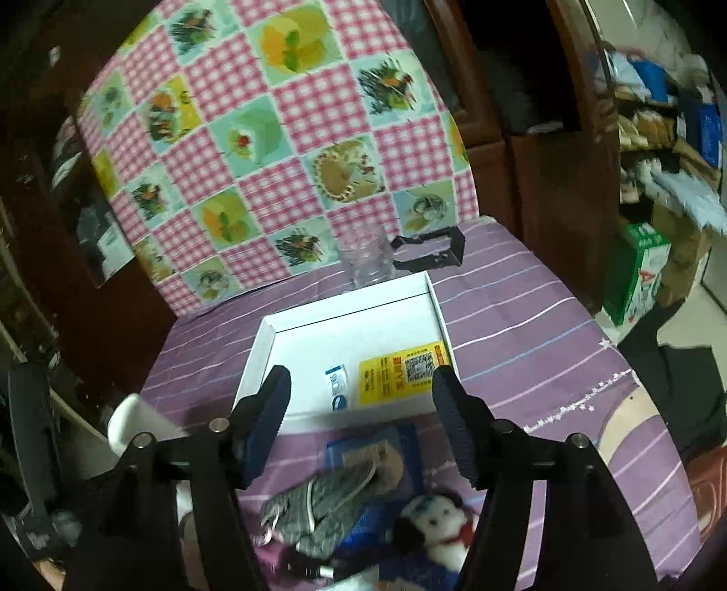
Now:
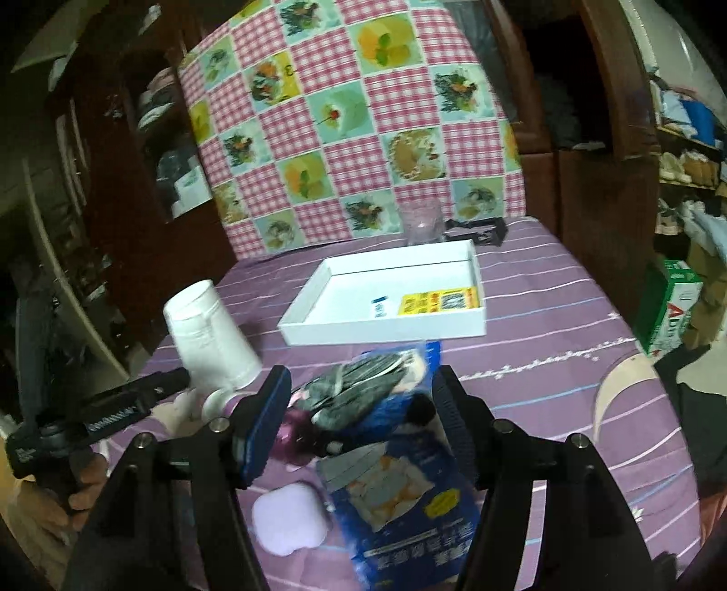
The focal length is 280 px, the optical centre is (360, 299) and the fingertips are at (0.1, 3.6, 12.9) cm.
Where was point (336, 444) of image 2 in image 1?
[326, 569]
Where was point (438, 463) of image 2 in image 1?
[435, 575]
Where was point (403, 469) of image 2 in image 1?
[401, 588]
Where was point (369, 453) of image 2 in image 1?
[362, 577]
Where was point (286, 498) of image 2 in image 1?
out of view
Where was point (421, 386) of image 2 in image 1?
[402, 487]
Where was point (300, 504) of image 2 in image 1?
out of view
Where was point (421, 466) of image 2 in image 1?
[418, 582]
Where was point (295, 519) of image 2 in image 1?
out of view
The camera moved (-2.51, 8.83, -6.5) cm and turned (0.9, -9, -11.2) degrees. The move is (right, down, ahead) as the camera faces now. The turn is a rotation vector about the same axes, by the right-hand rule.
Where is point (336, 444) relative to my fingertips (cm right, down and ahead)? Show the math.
Same point in image 1: (326, 569)
Lens distortion: too large to triangulate
Estimated depth ≈ 20.6 cm
Right of the camera ≈ -2.0 cm
Down from the camera ≈ 11.8 cm
Offset = (right, down, depth) − fingertips = (-2.0, 11.8, 20.6) − (0.1, 3.6, 12.9) = (-2.1, 8.2, 7.7) cm
Between the fingers? no
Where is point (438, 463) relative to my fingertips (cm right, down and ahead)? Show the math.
Same point in image 1: (435, 575)
Lens distortion: too large to triangulate
Estimated depth ≈ 17.5 cm
Right of the camera ≈ 5.8 cm
Down from the camera ≈ 12.1 cm
Offset = (right, down, depth) − fingertips = (5.8, 12.1, 17.5) − (0.1, 3.6, 12.9) = (5.7, 8.5, 4.6) cm
Between the fingers? no
